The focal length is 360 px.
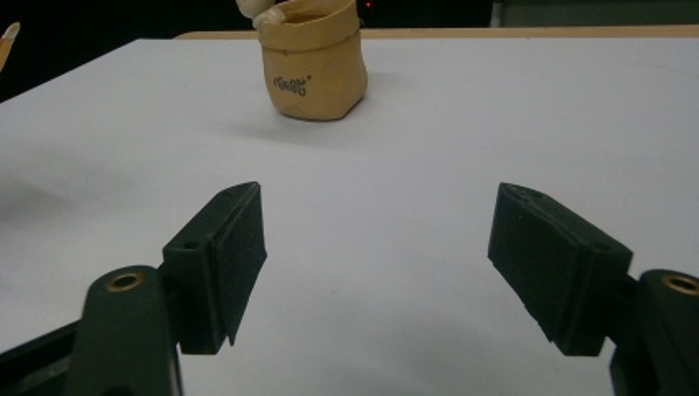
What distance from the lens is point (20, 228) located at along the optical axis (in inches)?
9.71

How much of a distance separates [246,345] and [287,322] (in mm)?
20

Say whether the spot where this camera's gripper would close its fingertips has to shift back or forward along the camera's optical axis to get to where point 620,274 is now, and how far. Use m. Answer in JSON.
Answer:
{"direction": "back", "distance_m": 0.044}

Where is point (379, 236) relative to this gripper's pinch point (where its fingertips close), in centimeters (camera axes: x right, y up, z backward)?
(0.8, -1.4, -7.6)

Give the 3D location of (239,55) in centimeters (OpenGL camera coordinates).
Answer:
(-13.8, 18.1, -45.5)

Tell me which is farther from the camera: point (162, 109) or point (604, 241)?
point (162, 109)

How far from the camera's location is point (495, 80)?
0.976ft

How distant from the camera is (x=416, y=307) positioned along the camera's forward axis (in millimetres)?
155

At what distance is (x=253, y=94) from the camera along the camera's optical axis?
0.356m

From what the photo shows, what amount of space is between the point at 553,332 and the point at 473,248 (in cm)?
9.7

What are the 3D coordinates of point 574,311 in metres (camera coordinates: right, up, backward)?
(0.046, -0.023, -0.073)

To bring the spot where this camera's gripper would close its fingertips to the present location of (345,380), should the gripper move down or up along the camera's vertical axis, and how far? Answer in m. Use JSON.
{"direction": "down", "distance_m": 0.064}

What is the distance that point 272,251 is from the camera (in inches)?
7.63

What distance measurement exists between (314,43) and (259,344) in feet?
0.632

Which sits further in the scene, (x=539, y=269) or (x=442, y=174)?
(x=442, y=174)

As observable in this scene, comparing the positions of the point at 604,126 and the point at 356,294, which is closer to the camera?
the point at 356,294

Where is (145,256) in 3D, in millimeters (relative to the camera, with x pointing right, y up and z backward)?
(-117, -34, -206)

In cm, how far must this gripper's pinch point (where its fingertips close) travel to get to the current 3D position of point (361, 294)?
6.4

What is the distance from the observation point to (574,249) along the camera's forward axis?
7.1 cm

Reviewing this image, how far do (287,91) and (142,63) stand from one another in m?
0.338

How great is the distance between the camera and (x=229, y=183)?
0.807 ft

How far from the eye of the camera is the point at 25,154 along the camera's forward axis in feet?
1.094

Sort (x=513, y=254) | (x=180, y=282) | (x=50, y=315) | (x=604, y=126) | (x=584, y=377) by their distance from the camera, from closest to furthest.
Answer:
(x=180, y=282) < (x=513, y=254) < (x=584, y=377) < (x=50, y=315) < (x=604, y=126)

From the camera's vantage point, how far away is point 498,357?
134 mm

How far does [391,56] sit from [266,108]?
0.469 feet

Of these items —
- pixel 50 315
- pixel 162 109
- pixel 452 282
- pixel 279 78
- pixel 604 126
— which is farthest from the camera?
pixel 162 109

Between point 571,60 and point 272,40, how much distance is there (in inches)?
9.74
